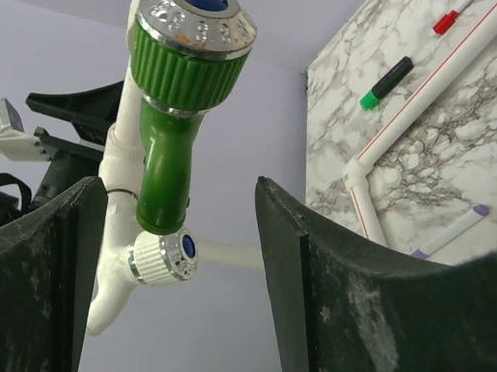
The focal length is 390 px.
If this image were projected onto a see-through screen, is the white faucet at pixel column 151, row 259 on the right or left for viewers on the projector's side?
Left.

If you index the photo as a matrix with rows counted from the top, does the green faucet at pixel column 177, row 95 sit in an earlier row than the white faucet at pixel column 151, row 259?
Yes.

